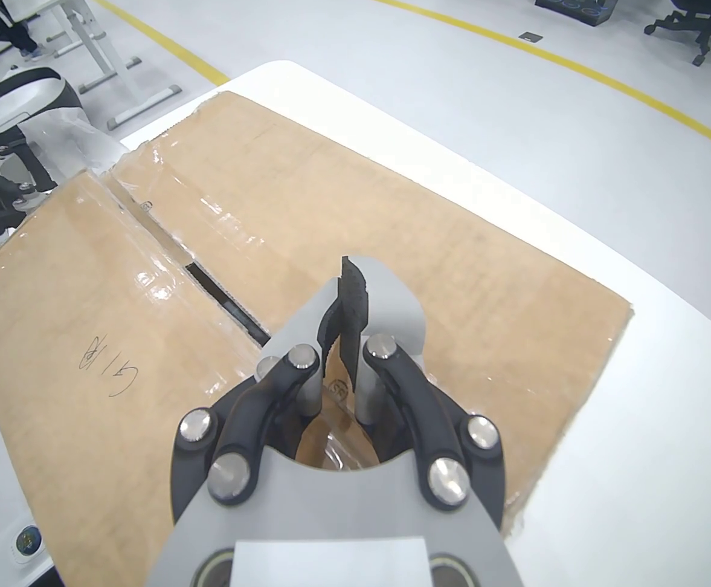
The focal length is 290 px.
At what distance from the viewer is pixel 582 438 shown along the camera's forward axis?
246mm

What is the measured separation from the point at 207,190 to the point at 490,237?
0.169 meters

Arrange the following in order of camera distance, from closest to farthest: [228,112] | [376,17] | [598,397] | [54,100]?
[228,112] < [598,397] < [54,100] < [376,17]

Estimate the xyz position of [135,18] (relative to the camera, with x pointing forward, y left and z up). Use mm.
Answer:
(2181, 1951, 2431)

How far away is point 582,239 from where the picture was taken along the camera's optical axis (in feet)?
1.072

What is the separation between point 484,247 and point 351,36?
228.0 centimetres

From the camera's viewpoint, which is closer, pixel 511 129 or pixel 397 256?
pixel 397 256

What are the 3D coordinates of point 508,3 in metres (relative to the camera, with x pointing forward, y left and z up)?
(1.838, -1.094, 2.045)

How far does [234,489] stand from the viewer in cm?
5.5

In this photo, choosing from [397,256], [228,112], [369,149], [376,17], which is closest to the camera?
[397,256]

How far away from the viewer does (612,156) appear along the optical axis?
119.2 cm

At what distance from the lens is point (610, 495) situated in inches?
8.91

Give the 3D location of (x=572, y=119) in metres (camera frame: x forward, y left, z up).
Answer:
(1.297, -1.028, 0.817)

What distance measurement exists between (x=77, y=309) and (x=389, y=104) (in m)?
1.624

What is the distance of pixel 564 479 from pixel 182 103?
2136mm

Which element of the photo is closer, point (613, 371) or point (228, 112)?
point (228, 112)

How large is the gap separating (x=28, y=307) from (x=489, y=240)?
0.829 ft

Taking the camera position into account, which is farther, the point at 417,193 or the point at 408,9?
the point at 408,9

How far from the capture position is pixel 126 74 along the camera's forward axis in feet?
4.604

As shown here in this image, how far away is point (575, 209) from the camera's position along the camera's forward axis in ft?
3.578

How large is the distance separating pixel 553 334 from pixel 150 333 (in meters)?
0.183

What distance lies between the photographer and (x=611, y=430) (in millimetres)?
246

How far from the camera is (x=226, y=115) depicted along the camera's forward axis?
8.18 inches
